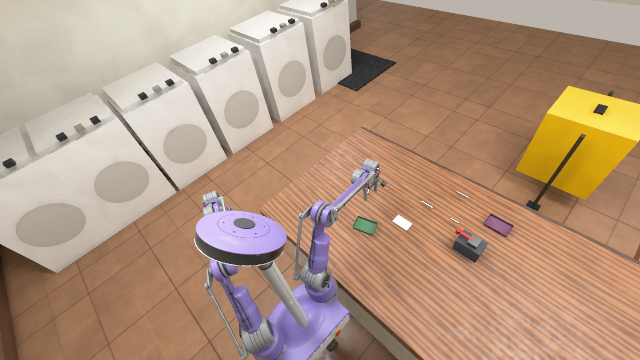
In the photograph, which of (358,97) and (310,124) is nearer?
(310,124)

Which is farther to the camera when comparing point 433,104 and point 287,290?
point 433,104

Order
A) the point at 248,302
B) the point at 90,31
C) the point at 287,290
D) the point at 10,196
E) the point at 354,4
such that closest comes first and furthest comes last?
the point at 287,290, the point at 248,302, the point at 10,196, the point at 90,31, the point at 354,4

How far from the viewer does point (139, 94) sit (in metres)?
2.635

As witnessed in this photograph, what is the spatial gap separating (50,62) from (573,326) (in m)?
4.541

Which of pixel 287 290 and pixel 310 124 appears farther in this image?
pixel 310 124

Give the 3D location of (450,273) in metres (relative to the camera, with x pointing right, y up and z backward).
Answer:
(0.676, -0.484, -1.505)

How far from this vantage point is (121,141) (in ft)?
8.814

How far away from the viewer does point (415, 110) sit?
377.1cm

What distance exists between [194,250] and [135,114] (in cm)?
137.5

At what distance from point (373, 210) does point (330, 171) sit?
44.9cm

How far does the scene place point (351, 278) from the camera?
1.556m

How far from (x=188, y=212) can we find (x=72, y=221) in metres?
0.988

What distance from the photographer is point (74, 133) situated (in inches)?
95.69

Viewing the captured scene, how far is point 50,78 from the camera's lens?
9.752 ft

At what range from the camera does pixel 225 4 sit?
12.514 feet

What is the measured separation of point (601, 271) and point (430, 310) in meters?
0.859

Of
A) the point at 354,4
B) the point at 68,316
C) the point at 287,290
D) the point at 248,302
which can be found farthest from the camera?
the point at 354,4

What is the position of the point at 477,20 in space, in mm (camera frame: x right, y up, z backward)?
(2820, 2856, -5203)

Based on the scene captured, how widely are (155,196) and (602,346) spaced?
11.897 feet

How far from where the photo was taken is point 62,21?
9.307ft

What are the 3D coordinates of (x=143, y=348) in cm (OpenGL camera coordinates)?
(-138.7, -132.4, -228.3)

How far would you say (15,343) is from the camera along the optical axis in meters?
2.444
